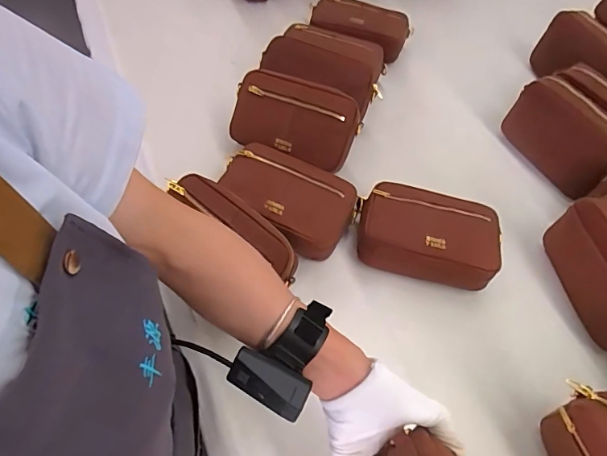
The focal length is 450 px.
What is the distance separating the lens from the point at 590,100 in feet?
2.287

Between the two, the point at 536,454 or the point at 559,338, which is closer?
the point at 536,454

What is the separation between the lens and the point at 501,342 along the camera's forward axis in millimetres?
585

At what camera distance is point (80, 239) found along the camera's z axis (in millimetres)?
229

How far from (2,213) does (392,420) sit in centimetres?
35.6

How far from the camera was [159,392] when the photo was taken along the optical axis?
26.3cm

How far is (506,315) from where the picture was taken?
0.607 metres

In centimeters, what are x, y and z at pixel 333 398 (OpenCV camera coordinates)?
(2.7, 15.5, 40.6)

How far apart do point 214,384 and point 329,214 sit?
0.880 feet

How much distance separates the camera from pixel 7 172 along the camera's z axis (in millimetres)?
210

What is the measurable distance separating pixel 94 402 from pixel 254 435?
1.033 ft

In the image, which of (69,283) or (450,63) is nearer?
(69,283)

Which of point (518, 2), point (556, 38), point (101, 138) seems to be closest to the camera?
point (101, 138)

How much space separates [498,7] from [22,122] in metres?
1.119

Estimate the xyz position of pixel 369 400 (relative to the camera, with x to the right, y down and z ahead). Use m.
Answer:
(0.060, 0.157, 0.406)

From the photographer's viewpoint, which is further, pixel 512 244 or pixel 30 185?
pixel 512 244

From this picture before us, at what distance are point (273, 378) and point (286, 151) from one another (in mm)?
395

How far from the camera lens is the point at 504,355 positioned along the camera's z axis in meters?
0.575

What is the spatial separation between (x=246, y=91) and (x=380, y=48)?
1.000 feet

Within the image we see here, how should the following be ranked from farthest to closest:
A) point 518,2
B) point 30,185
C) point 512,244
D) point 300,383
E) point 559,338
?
point 518,2 → point 512,244 → point 559,338 → point 300,383 → point 30,185

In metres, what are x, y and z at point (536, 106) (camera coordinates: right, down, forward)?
(0.387, -0.201, 0.741)

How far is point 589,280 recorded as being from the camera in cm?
59.5

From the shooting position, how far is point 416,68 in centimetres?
87.9
